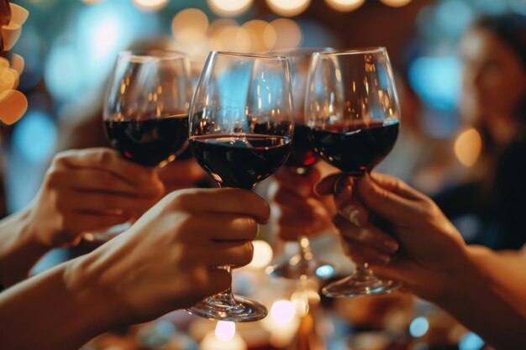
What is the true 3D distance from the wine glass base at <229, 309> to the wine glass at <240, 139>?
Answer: About 135mm, straight-line.
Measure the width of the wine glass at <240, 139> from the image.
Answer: It measures about 79mm.
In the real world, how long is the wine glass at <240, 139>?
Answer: Probably 209mm.
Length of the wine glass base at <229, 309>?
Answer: 64mm, roughly.
